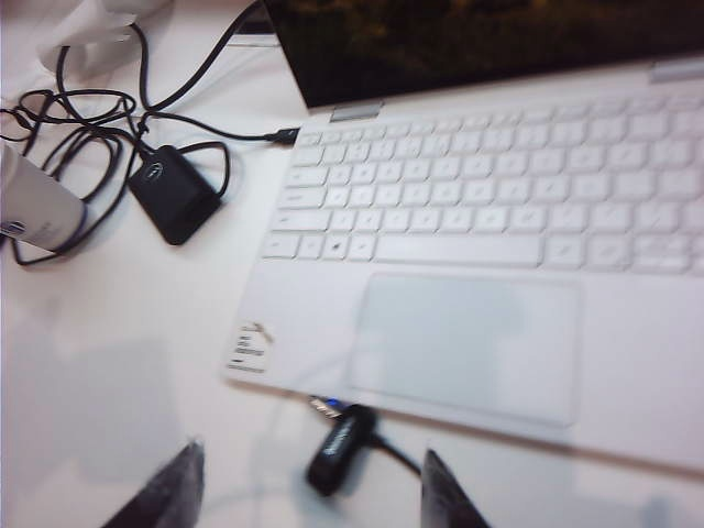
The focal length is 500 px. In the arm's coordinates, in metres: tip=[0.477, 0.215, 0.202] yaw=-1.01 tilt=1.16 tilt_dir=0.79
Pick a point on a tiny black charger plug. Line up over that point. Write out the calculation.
Tiny black charger plug: at (353, 429)
Where the gripper would land: (510, 525)
Offset right in the picture: about -0.070 m
Offset up in the picture: about 0.043 m
Picture right, in the arm's axes = (cos(yaw), sin(yaw)) = (cos(-1.01), sin(-1.01)) = (0.532, -0.847)
Picture up, in the arm's axes = (-sin(yaw), cos(yaw)) = (0.847, 0.532)
Move = offset right * picture right + offset up * picture up = -0.070 * (0.532, -0.847) + 0.043 * (0.847, 0.532) = (-0.001, 0.082) m
New position = tip + move = (0.477, 0.215) + (-0.001, 0.082) = (0.476, 0.297) m
Distance to move = sqrt((-0.001)^2 + 0.082^2) = 0.082 m
Lined up before moving (within 0.02 m)? 0.082 >= 0.02, so no
